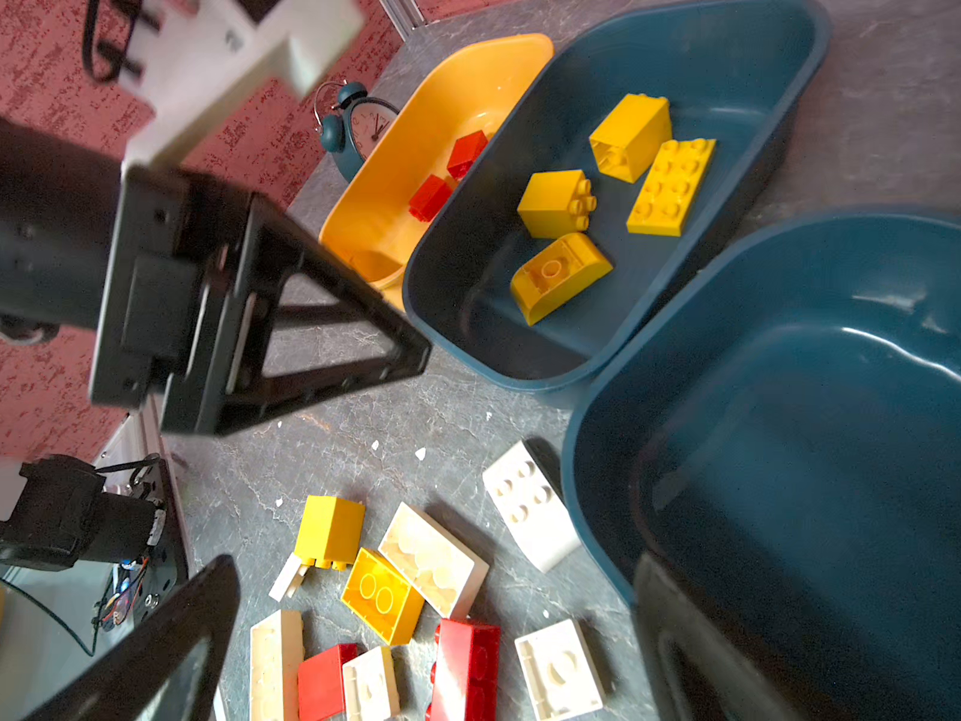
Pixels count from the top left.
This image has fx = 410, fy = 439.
From the wrist cam's point of view, where is the red lego near [318, 674] relative to the gripper's aim, horizontally and vertically?
Left by 7 cm; down by 20 cm
How much more forward travel do the fingers need to be level with the red lego near [318, 674]?
8 cm
